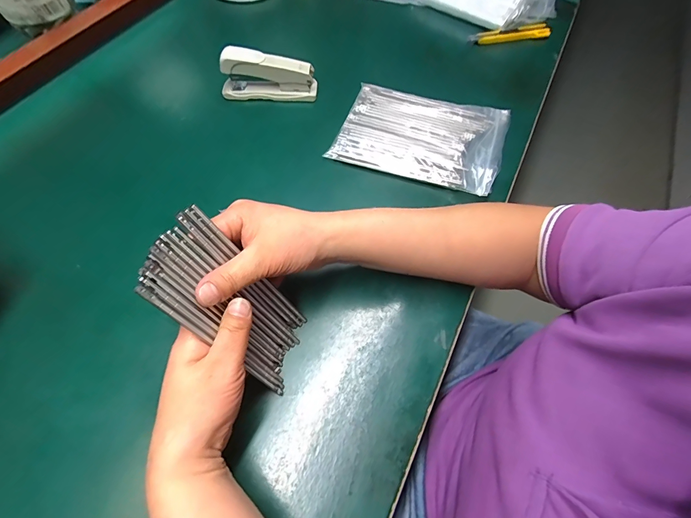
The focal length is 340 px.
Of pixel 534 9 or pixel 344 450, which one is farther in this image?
pixel 534 9

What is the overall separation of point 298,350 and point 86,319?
20.7 centimetres

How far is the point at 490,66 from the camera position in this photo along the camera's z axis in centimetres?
50.5

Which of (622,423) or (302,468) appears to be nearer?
(622,423)

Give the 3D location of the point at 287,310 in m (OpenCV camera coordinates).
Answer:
(-0.051, 0.045, 0.302)

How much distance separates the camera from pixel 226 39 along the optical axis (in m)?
0.643

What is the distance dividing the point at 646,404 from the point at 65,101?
75.6 centimetres

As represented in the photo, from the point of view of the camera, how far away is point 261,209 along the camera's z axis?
0.256m

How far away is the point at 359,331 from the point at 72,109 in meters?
0.573

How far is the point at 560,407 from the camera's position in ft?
0.759

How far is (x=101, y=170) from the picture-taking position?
0.476 m

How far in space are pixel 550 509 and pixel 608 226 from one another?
19.0cm

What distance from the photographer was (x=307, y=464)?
26.5 centimetres

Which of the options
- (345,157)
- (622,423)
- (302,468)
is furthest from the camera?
(345,157)

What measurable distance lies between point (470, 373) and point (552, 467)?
0.208m

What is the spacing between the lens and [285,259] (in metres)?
0.250

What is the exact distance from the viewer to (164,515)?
194 millimetres

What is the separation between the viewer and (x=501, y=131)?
1.358 feet

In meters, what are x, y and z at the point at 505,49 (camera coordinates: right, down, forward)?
(0.233, -0.305, 0.500)

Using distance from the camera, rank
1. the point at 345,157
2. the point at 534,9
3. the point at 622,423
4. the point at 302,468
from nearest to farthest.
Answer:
the point at 622,423 → the point at 302,468 → the point at 345,157 → the point at 534,9

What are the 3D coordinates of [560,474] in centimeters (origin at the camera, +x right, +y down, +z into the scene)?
(13.1, 13.1, 20.9)

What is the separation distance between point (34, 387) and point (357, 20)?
2.357ft

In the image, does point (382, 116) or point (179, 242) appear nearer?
point (179, 242)
